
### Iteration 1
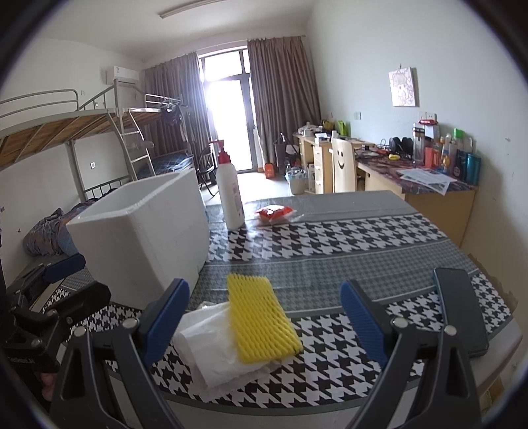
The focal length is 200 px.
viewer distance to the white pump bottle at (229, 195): 41 cm

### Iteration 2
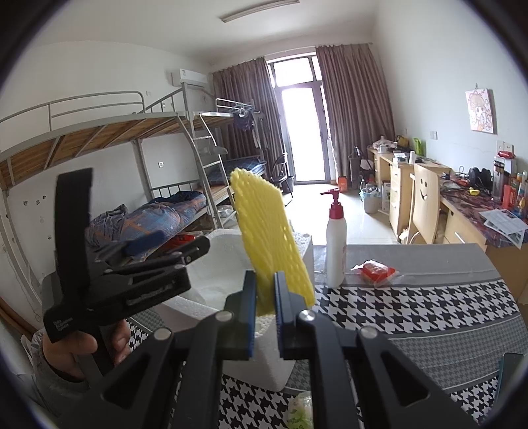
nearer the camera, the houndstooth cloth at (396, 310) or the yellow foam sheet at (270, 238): the yellow foam sheet
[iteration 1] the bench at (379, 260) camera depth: 30 cm
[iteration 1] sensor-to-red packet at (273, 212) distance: 45 cm
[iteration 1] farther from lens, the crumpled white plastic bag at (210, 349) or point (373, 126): point (373, 126)
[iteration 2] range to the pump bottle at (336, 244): 35 cm
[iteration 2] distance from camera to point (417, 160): 145 cm
